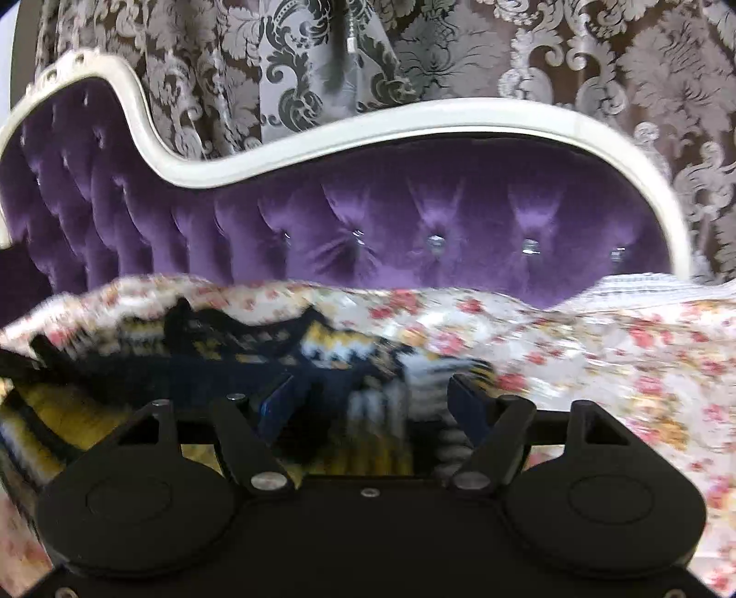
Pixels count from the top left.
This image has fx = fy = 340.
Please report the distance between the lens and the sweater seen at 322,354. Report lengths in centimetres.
24.6 centimetres

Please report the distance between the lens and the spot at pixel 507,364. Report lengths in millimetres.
228 millimetres

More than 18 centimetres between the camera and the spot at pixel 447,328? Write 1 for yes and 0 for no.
1

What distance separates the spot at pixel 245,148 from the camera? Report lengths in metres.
0.431 metres

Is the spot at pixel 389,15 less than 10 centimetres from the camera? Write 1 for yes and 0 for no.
0

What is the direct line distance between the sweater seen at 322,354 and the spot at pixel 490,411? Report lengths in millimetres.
167 millimetres

